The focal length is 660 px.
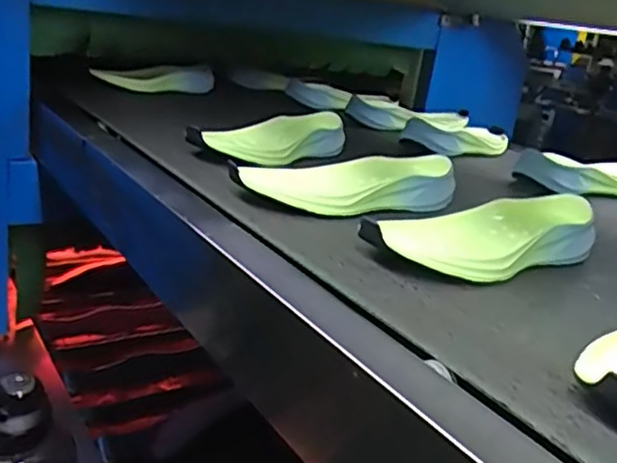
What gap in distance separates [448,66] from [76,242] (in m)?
0.840

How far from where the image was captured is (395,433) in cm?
70.5

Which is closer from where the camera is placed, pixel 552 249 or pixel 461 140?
pixel 552 249

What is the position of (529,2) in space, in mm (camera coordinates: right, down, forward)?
(471, -488, 1395)

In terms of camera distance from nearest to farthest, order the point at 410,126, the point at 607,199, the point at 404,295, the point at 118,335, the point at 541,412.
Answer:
the point at 541,412 → the point at 404,295 → the point at 607,199 → the point at 410,126 → the point at 118,335

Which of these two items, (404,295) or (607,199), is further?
(607,199)

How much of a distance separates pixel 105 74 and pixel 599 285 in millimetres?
900

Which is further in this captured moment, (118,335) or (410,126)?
(118,335)

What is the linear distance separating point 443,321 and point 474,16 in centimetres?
104.9

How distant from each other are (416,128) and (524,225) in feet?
1.471

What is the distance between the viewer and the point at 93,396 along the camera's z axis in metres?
1.224

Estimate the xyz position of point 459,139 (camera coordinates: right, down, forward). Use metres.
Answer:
(0.241, -0.147, 1.046)

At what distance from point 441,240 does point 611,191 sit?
501mm

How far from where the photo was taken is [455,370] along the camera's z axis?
39.6 cm

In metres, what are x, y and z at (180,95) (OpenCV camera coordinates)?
(-0.254, -0.270, 1.300)

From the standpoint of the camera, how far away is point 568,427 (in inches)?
14.08

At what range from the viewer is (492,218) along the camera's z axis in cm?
62.0

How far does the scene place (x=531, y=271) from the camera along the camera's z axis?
576mm

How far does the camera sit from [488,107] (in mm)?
1512

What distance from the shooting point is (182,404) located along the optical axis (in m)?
1.122

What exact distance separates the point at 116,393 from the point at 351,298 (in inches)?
36.09

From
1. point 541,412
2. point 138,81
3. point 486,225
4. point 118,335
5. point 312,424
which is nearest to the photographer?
point 541,412

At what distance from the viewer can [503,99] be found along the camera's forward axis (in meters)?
1.519
